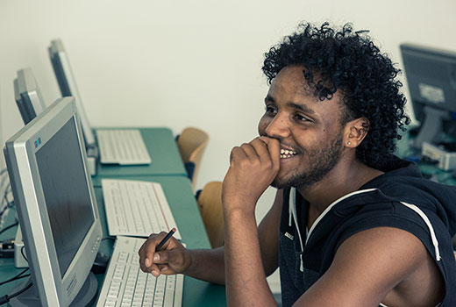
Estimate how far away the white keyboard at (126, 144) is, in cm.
275.6
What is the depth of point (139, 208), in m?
1.98
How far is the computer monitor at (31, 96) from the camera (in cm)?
146.1
